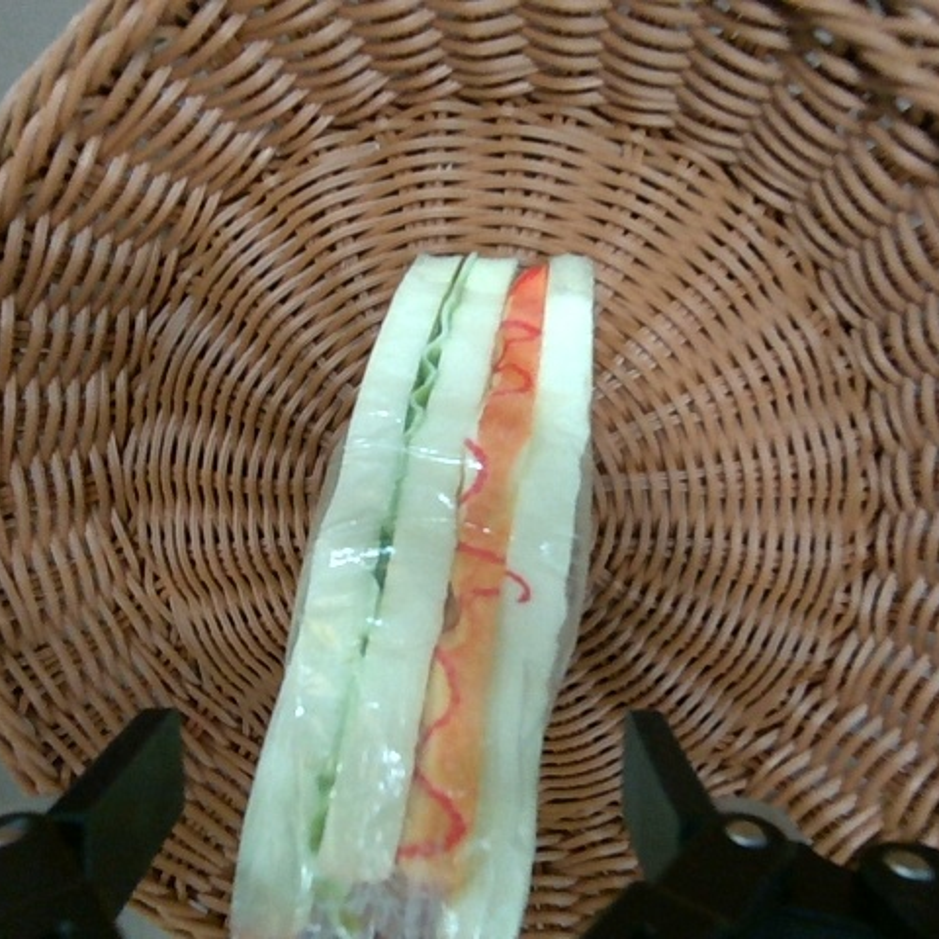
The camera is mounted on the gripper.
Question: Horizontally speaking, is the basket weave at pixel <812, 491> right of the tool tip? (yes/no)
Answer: Yes.

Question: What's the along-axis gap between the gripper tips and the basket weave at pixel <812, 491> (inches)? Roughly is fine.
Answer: Roughly 2in.

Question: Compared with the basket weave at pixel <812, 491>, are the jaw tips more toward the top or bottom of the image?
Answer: The jaw tips are closer to the bottom edge than the basket weave at pixel <812, 491>.

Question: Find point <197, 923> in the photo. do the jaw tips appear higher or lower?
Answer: In the photo, the jaw tips appear higher than point <197, 923>.

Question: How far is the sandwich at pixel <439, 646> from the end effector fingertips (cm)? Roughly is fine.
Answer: Looks like 4cm.

